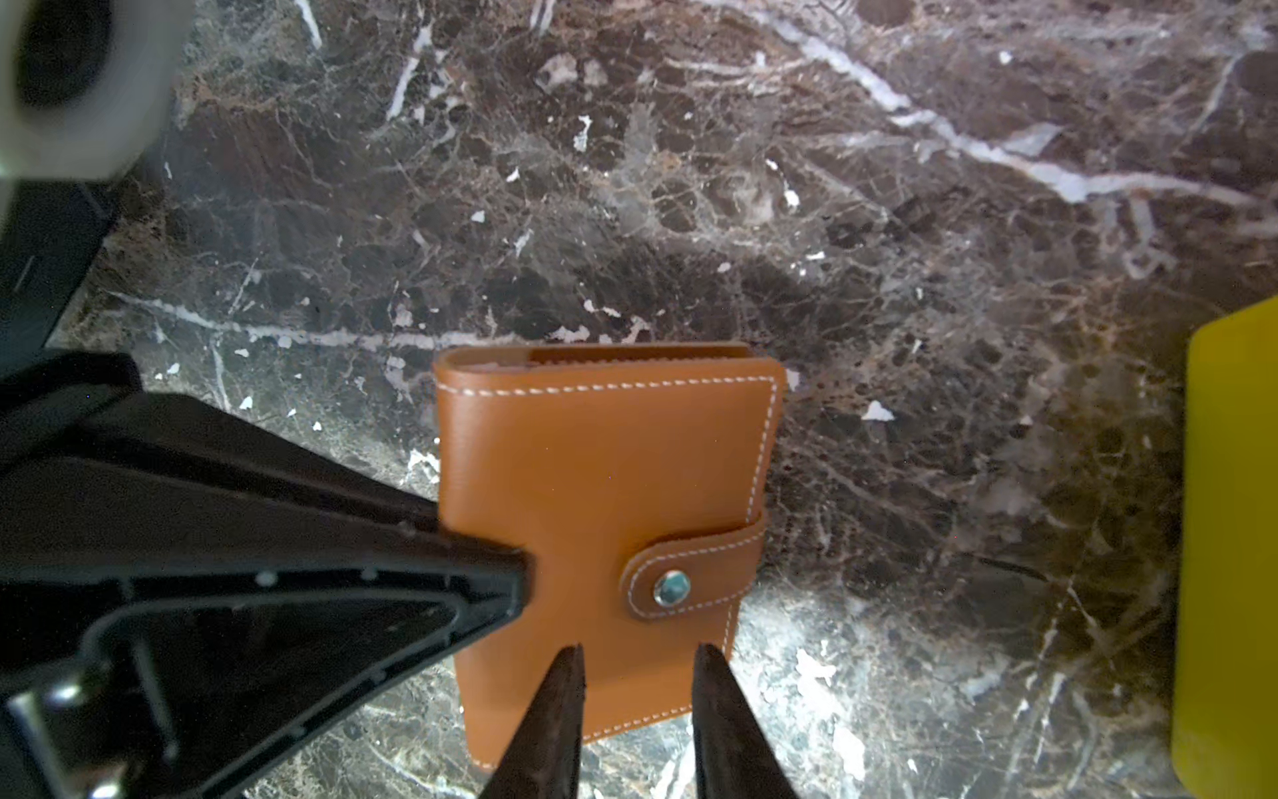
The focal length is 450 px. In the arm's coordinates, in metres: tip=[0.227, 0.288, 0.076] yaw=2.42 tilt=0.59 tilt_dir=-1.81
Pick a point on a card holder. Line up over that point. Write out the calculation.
Card holder: pixel (602, 471)
Where the gripper would land: (654, 628)
Error right in the image ≈ -0.005 m
Error up in the image ≈ 0.039 m
Image right, in the arm's axes = (cos(yaw), sin(yaw)) = (cos(2.42), sin(2.42)) = (-0.751, 0.661)
Image up, in the arm's axes = (-sin(yaw), cos(yaw)) = (-0.661, -0.751)
Move = error right × image right + error up × image up = -0.005 × (-0.751, 0.661) + 0.039 × (-0.661, -0.751) = (-0.022, -0.033) m
New position = tip + move = (0.227, 0.288) + (-0.022, -0.033) = (0.205, 0.255) m
Length of the move = √((-0.022)² + (-0.033)²) = 0.040 m
Lined up already (within 0.02 m)? 0.040 ≥ 0.02, so no
